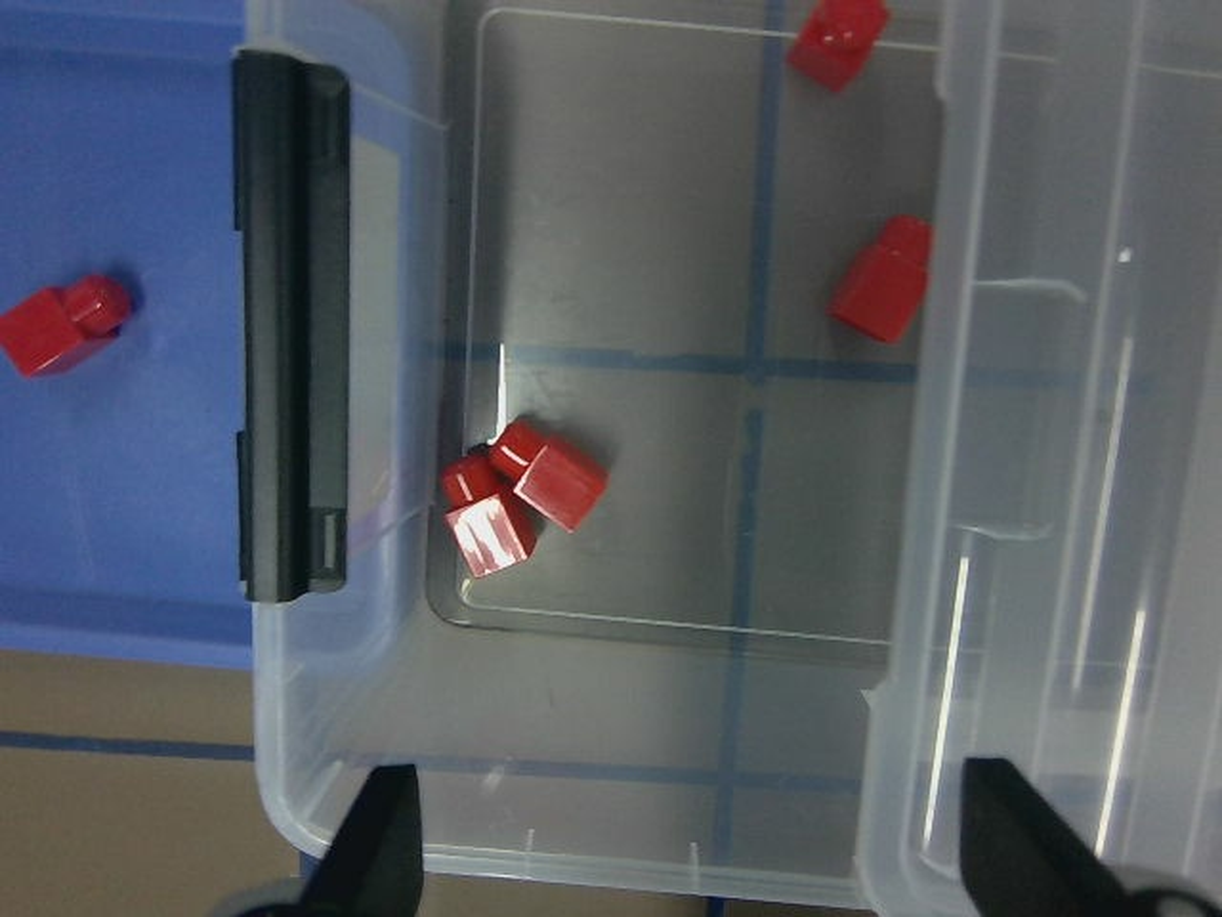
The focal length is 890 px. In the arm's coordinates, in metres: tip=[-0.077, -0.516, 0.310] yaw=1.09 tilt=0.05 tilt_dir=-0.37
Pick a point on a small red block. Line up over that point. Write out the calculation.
Small red block: pixel (833, 46)
Spot straight below the gripper: (640, 475)
Offset right in the image ≈ 0.087 m
Offset up in the image ≈ 0.198 m
Image right, in the arm's axes = (cos(yaw), sin(yaw)) = (cos(1.09), sin(1.09)) = (0.462, 0.887)
Image up, in the arm's axes = (-sin(yaw), cos(yaw)) = (-0.887, 0.462)
Move = offset right × image right + offset up × image up = 0.087 × (0.462, 0.887) + 0.198 × (-0.887, 0.462) = (-0.135, 0.169) m
Goal = tip + move = (-0.077, -0.516) + (-0.135, 0.169) = (-0.212, -0.347) m
Distance to move = √((-0.135)² + 0.169²) = 0.216 m
Lined up before moving (within 0.02 m)? 0.216 ≥ 0.02, so no
